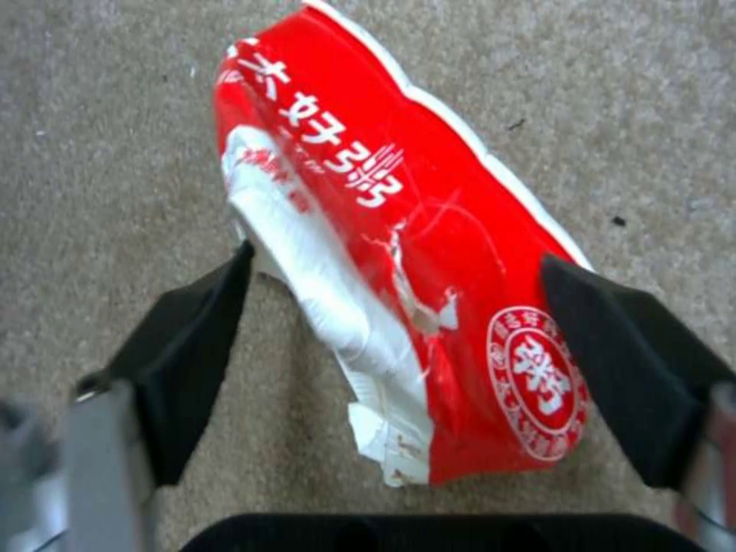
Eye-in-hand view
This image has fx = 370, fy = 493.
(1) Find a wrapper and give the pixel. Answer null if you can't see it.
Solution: <429, 269>
